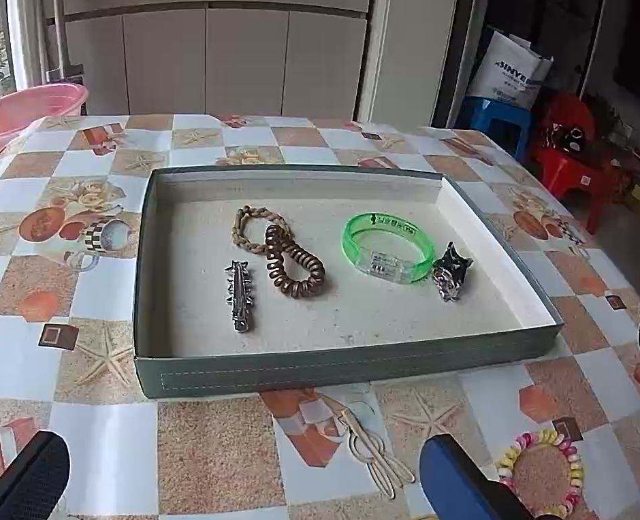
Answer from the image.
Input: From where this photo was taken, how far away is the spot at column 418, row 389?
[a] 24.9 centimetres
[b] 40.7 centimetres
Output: a
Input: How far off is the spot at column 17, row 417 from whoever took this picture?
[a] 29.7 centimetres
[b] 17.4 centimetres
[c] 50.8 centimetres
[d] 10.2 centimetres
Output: b
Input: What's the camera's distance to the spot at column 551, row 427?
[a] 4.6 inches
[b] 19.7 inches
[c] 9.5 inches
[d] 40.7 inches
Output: c
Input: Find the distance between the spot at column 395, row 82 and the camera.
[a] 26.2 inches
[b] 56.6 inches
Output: b
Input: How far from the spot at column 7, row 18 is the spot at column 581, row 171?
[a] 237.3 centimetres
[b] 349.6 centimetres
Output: a
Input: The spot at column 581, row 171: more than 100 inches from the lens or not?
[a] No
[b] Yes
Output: a
